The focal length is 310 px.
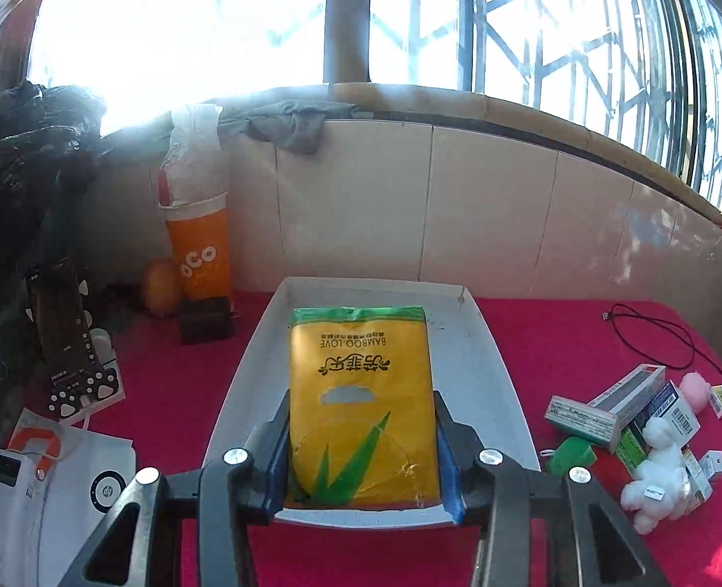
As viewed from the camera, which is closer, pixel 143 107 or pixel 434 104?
pixel 434 104

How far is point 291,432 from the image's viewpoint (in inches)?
3.52

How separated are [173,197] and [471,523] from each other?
0.358 metres

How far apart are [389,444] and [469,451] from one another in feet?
0.081

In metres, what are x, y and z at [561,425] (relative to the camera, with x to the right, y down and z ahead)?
(0.181, 0.116, 0.220)

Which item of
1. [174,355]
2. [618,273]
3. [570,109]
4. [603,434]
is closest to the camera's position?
[603,434]

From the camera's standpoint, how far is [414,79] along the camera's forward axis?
0.455 metres

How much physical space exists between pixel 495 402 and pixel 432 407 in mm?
227

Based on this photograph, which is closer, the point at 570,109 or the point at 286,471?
the point at 286,471

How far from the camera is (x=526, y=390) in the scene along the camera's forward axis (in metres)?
0.307

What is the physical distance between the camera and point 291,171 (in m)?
0.378

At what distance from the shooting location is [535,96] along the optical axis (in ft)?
1.656

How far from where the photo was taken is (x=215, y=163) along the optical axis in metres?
0.300

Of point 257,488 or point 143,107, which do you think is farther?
point 143,107

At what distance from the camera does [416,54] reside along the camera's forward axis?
43.5cm

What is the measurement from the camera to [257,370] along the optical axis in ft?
1.008

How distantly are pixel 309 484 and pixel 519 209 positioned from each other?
0.454m

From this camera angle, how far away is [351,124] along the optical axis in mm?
352

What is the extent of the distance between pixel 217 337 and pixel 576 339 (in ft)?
1.659

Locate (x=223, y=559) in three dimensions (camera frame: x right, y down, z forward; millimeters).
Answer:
(-27, 51, 40)

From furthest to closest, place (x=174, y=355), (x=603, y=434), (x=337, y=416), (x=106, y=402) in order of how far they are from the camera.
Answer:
(x=174, y=355)
(x=106, y=402)
(x=603, y=434)
(x=337, y=416)

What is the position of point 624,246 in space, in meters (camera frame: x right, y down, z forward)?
(0.508, -0.101, 0.437)

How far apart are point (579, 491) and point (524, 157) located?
0.440 m
